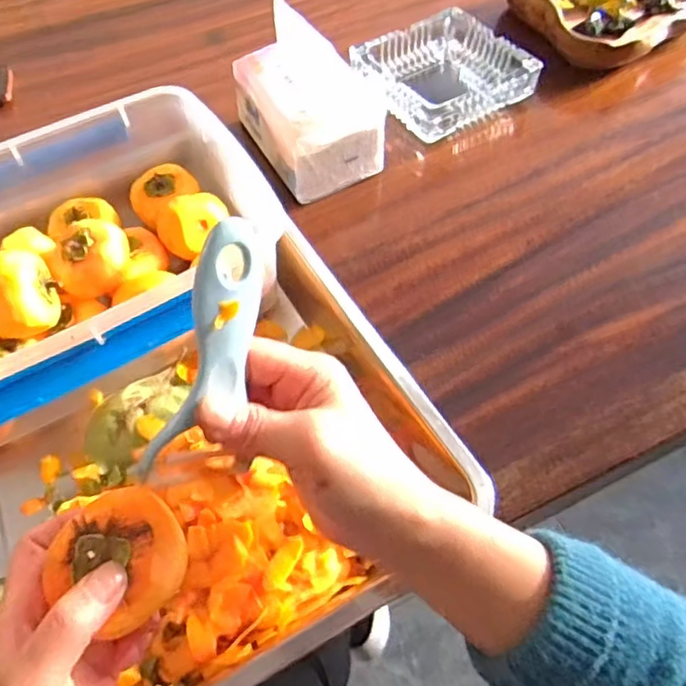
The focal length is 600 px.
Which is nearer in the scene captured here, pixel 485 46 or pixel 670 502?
pixel 485 46

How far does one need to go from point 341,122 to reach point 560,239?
225 millimetres

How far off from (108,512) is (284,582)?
0.132 meters

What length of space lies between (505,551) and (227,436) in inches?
5.42

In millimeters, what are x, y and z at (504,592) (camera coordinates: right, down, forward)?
(71, 110, 283)

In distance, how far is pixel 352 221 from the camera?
0.569 metres

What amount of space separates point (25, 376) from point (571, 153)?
0.540m

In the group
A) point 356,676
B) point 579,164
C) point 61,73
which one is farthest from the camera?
point 356,676

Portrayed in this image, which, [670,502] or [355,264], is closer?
[355,264]

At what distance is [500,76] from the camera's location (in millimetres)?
652

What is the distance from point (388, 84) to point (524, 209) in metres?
0.194

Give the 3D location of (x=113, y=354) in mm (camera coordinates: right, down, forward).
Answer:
(-154, 7, 391)

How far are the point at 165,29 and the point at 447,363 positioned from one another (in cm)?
59.0

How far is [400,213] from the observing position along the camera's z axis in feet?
1.880

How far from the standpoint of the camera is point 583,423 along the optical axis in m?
0.455

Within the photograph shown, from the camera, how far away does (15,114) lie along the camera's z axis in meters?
0.657

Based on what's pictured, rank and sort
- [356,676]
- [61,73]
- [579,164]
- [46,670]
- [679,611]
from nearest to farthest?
[46,670], [679,611], [579,164], [61,73], [356,676]

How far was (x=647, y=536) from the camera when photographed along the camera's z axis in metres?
1.159

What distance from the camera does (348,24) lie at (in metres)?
0.754

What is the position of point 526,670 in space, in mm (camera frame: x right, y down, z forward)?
(79, 141, 281)

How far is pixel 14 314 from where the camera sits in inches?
14.96

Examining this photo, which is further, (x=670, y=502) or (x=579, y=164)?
(x=670, y=502)

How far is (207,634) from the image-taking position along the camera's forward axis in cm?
35.3
